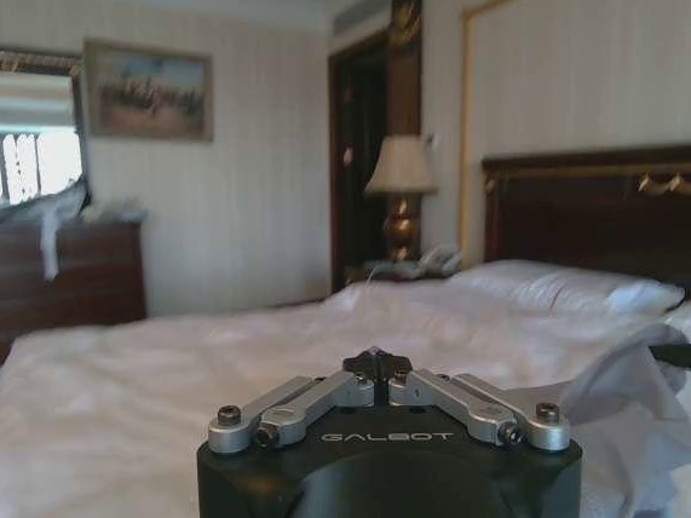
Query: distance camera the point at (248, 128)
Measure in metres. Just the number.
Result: 3.65
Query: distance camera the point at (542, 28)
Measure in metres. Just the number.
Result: 2.20
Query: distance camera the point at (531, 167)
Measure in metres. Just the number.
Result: 2.25
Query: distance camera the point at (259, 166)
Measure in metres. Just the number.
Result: 3.73
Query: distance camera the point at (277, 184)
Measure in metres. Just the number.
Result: 3.83
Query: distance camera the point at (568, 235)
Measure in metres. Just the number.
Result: 2.14
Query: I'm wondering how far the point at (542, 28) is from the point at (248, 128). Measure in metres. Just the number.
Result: 2.21
